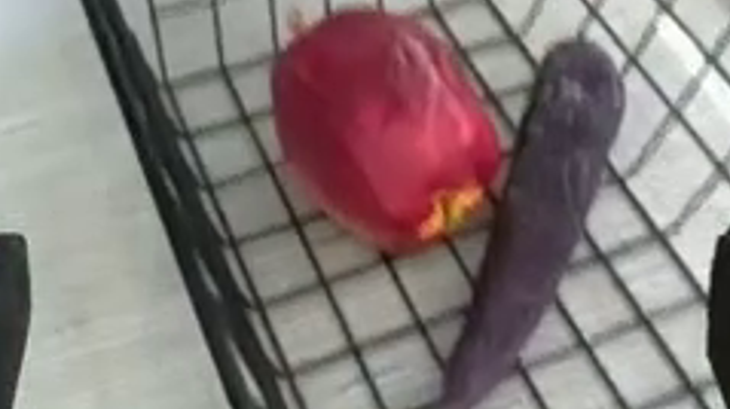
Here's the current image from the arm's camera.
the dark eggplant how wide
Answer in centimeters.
2.8 centimeters

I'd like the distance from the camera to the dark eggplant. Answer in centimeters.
35.0 centimeters

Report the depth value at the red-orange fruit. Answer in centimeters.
33.6 centimeters

